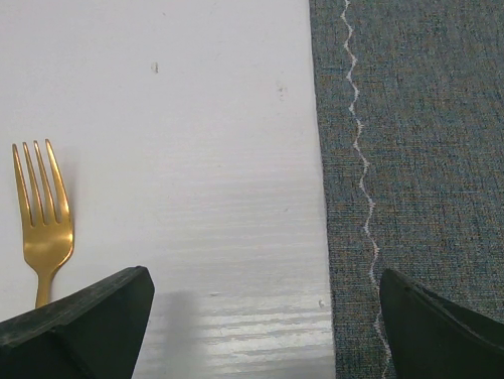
Robot, how far are your fingertips from the placemat at (473,137)?
13.7 cm
Measured only along the gripper's pointing direction, how far away from the fingertips is the fork at (45,219)?
4.1 cm
lateral delta fingertips to the fork at (45,219)
10.8 cm left
